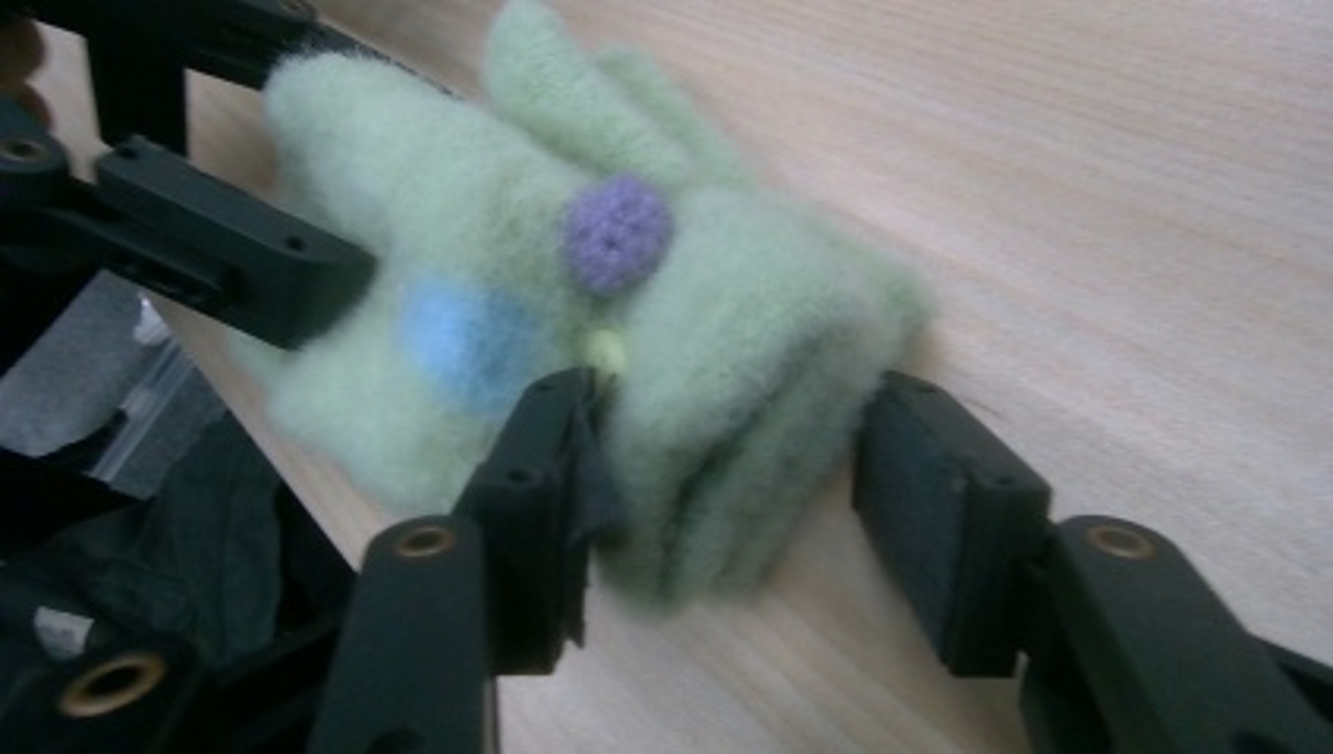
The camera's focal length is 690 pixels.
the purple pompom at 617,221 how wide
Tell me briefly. The purple pompom at 617,221 measures 1.6 cm across.
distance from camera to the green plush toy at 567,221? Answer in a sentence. Relative to the camera, the green plush toy at 567,221 sits at a depth of 9.7 cm.
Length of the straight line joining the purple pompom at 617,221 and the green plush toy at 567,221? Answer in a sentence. The real-world distance between the purple pompom at 617,221 and the green plush toy at 567,221 is approximately 0.8 cm.
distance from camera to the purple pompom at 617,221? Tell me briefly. The depth of the purple pompom at 617,221 is 9.6 cm.
